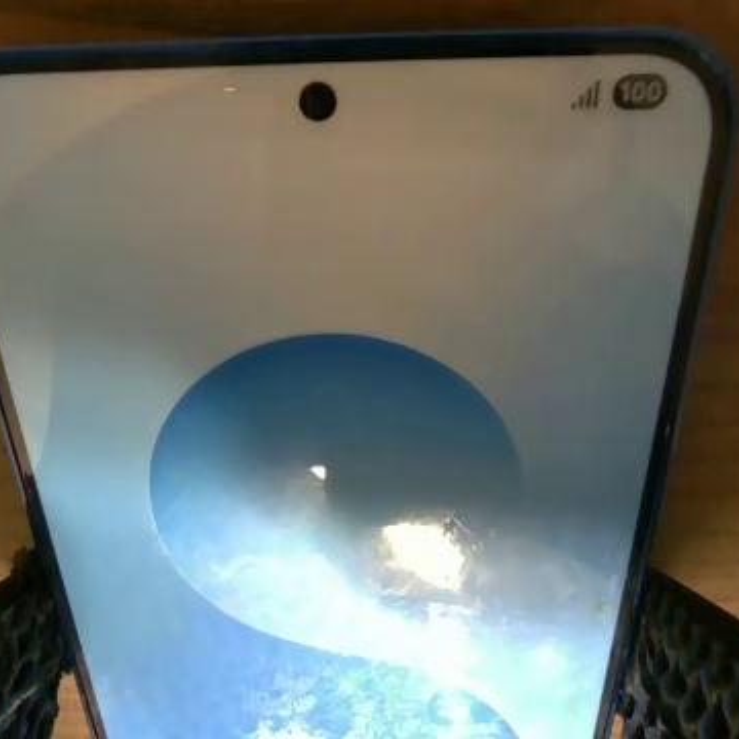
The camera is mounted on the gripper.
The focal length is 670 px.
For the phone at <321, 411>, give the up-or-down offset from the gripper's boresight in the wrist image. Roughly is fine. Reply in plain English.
4 centimetres up in the tool frame.
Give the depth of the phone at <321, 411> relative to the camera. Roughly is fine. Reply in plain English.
Its depth is about 7 centimetres.
